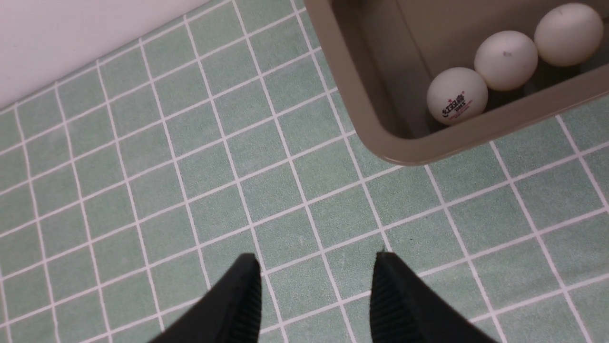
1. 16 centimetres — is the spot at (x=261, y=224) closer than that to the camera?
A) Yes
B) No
B
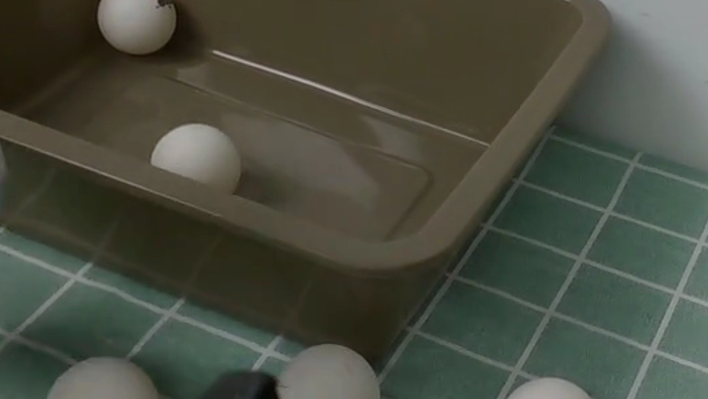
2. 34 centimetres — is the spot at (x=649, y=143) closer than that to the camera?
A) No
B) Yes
A
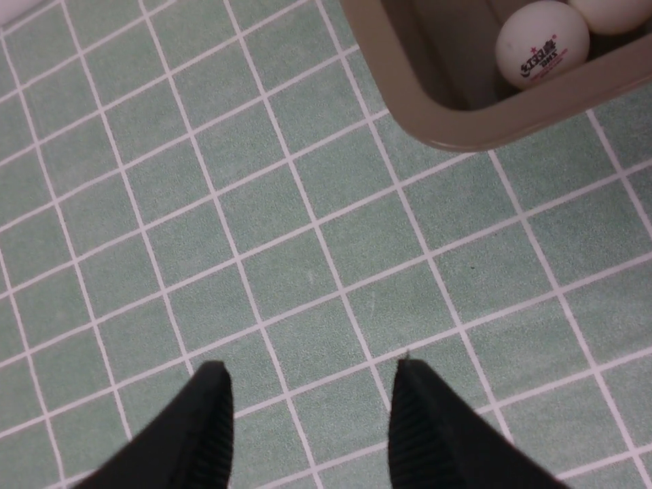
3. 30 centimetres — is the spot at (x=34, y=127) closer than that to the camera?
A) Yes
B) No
B
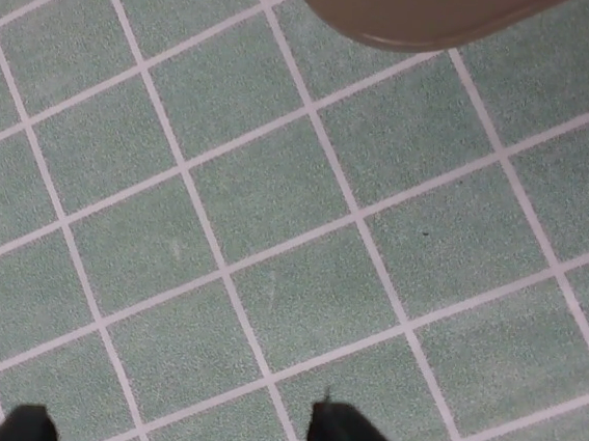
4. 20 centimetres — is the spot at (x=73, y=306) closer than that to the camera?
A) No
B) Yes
A
